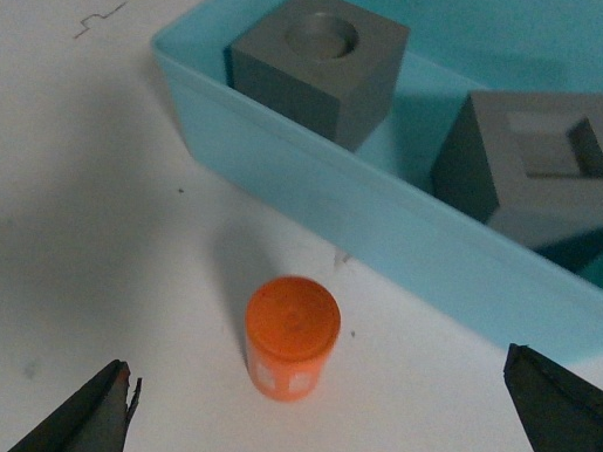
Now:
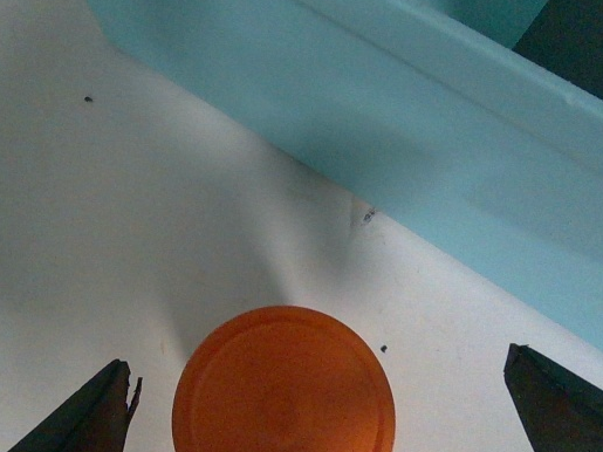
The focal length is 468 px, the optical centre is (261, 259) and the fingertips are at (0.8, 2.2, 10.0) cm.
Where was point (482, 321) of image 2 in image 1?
[417, 322]
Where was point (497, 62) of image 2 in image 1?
[391, 182]
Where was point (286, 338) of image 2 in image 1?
[296, 290]
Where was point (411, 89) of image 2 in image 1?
[355, 189]
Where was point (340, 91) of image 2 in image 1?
[324, 189]
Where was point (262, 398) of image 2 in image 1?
[284, 312]
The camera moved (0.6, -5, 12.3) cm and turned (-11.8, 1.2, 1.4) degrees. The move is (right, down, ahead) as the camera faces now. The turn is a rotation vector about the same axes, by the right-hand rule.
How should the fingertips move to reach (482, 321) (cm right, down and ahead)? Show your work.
Same point in image 1: (417, 322)
Lens distortion: small
Corrected for the turn = (417, 322) rotated by (11.8, -1.2, -1.4) degrees = (406, 221)
Disparity in y = 221 - 321 = -100 px
Pixels from centre = 221 - 259 = -38 px
Depth = (focal length × move down - pixels from centre × move ahead) / disparity = (468 × (-5) - (-38) × 12.3) / (-100) = (-2340 - (-467.4)) / (-100) = -1872.6 / (-100) = 18.7 cm
Right of the camera = (x - centre x) × depth / focal length = (482 - 261) × 18.7 / 468 = 8.8 cm
Down from the camera = (y - centre y) × depth / focal length = (321 - 259) × 18.7 / 468 = 2.5 cm
From the fingertips = (right, down, depth) - fingertips = (8.8, 2.5, 18.7) - (0.8, 2.2, 10.0) = (8.0, 0.3, 8.7) cm
Between the fingers? no
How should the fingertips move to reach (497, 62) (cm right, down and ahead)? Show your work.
Same point in image 1: (391, 182)
Lens distortion: small
Corrected for the turn = (391, 182) rotated by (11.8, -1.2, -1.4) degrees = (384, 75)
Disparity in x = 384 - 497 = -113 px
Pixels from centre = 384 - 261 = 123 px
Depth = (focal length × move right - pixels from centre × move ahead) / disparity = (468 × 0.6 - 123 × 12.3) / (-113) = (280.8 - 1512.9) / (-113) = -1232.1 / (-113) = 10.9 cm
Right of the camera = (x - centre x) × depth / focal length = (497 - 261) × 10.9 / 468 = 5.5 cm
Down from the camera = (y - centre y) × depth / focal length = (62 - 259) × 10.9 / 468 = -4.6 cm
From the fingertips = (right, down, depth) - fingertips = (5.5, -4.6, 10.9) - (0.8, 2.2, 10.0) = (4.7, -6.8, 0.9) cm
Between the fingers? no
